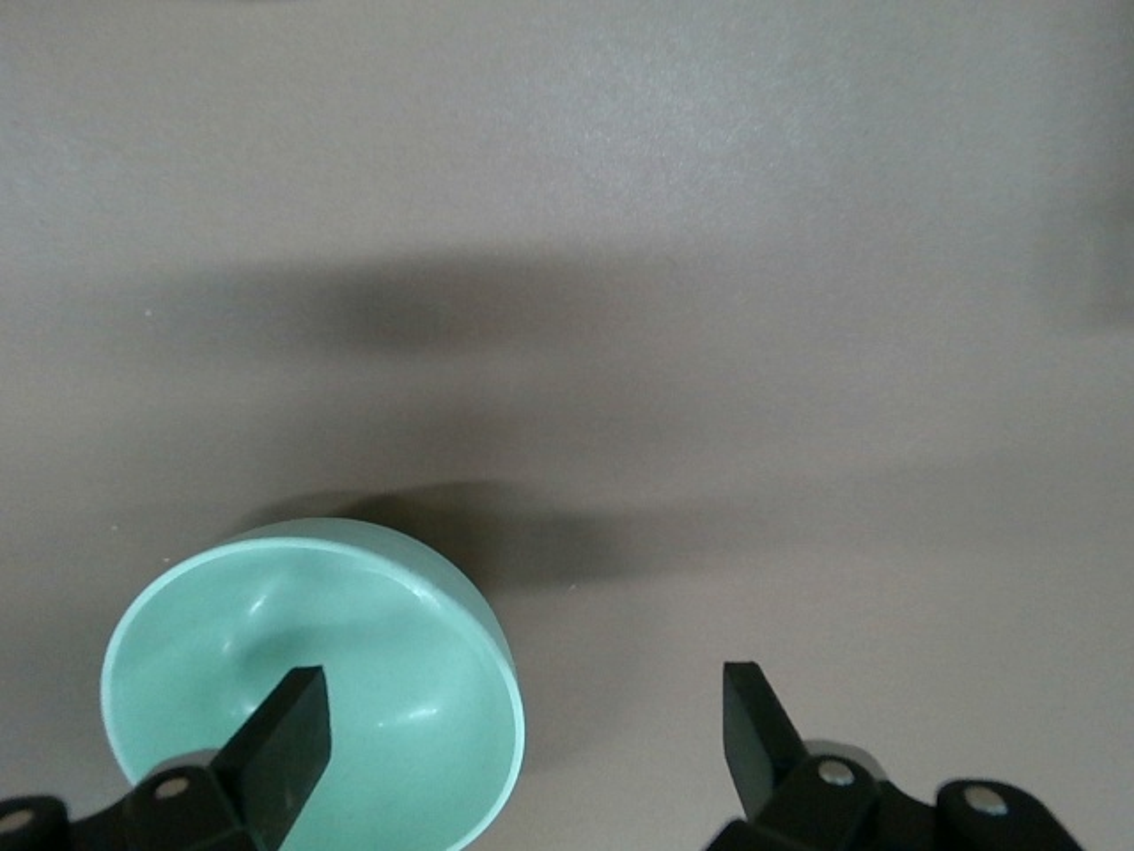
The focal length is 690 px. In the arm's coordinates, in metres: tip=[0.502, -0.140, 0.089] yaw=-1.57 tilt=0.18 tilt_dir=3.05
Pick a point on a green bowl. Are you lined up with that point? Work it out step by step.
Green bowl: pixel (355, 656)
Where the gripper would land: (543, 521)
Gap right in the image ≈ -0.072 m
Gap up in the image ≈ -0.054 m
Image right, in the arm's axes = (cos(yaw), sin(yaw)) = (cos(-1.57), sin(-1.57)) = (0.001, -1.000)
Image up, in the arm's axes = (-sin(yaw), cos(yaw)) = (1.000, 0.001)
Move = gap right × image right + gap up × image up = -0.072 × (0.001, -1.000) + (-0.054) × (1.000, 0.001) = (-0.054, 0.072) m
New position = tip + move = (0.502, -0.140) + (-0.054, 0.072) = (0.448, -0.068) m
Distance to move = √((-0.054)² + 0.072²) = 0.090 m
Lined up (within 0.02 m)? 0.090 ≥ 0.02, so no
